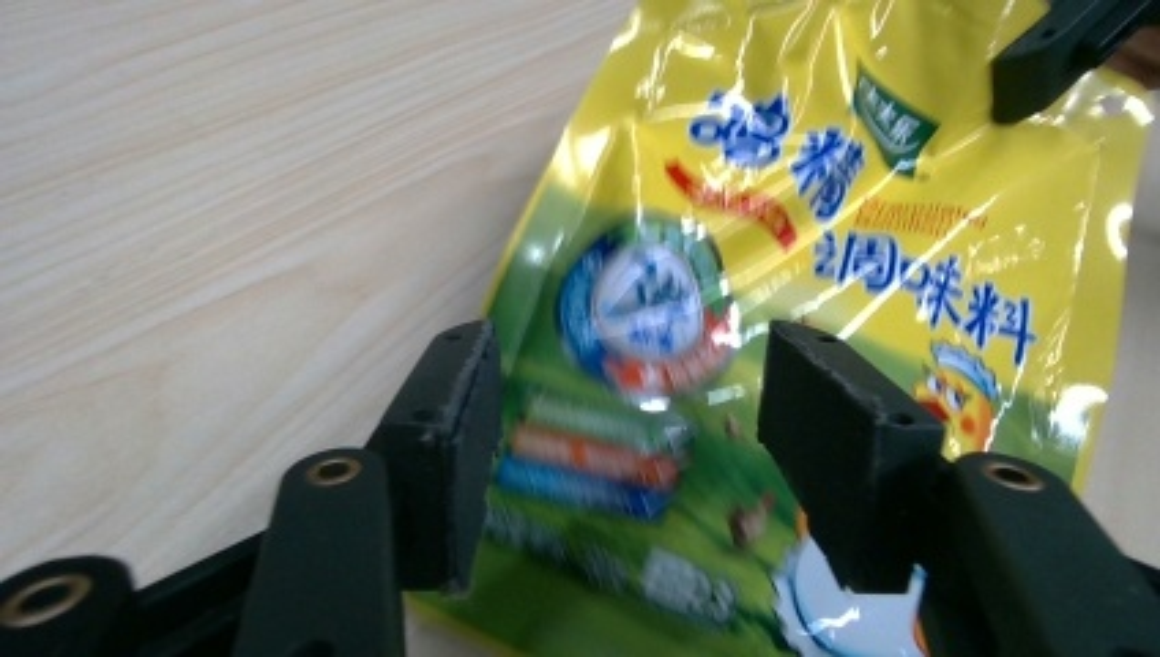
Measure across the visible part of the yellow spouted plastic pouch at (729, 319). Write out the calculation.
Actual size ~ 13.6 cm
Edges: (496, 286), (1108, 374)
Apparent size = sqrt((1108 - 496)**2 + (374 - 286)**2) = 618 px
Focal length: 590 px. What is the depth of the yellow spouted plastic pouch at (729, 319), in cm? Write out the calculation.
Depth = focal length * actual size / apparent size = 590 * 13.6 / 618 = 13.0 cm
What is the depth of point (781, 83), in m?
0.150
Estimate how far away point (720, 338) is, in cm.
11.6
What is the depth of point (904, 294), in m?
0.129
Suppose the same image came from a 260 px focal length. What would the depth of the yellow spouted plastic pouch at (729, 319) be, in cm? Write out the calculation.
Depth = focal length * actual size / apparent size = 260 * 13.6 / 618 = 5.7 cm
